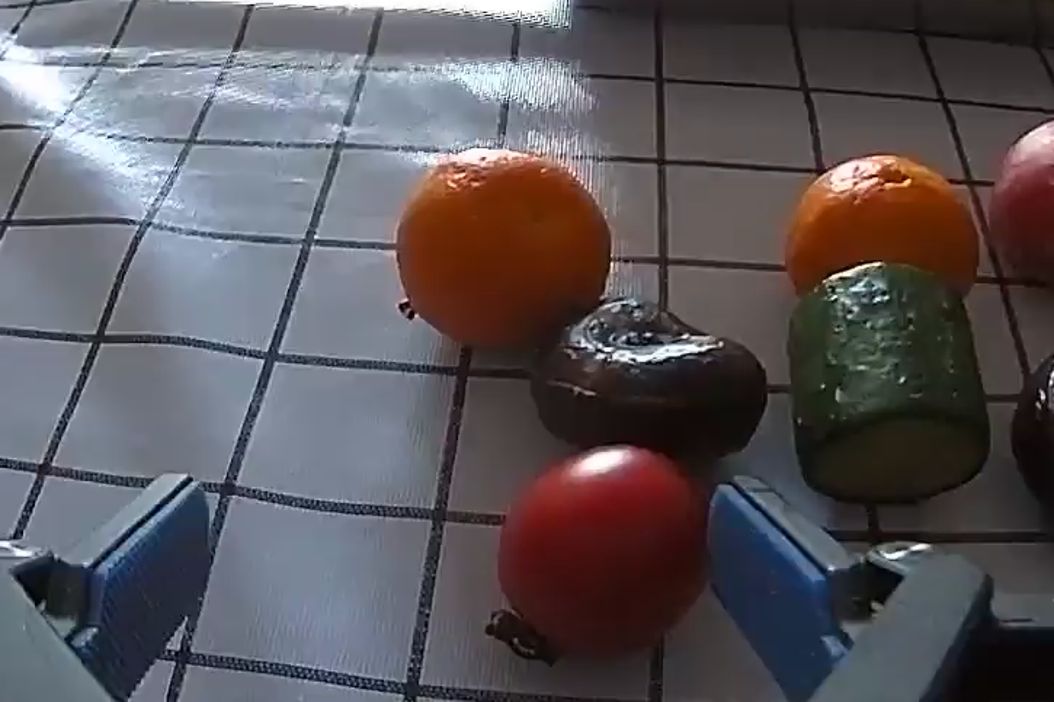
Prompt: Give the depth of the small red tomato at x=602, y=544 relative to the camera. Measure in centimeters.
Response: Close to 15.8 centimeters.

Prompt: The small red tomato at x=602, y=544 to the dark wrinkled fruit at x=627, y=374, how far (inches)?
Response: About 1.4 inches apart.

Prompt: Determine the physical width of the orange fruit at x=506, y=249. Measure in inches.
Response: Maybe 1.7 inches.

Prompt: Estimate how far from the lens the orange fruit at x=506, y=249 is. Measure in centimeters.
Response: Estimated at 20.5 centimeters.

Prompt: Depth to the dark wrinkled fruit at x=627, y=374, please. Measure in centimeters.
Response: Close to 18.5 centimeters.

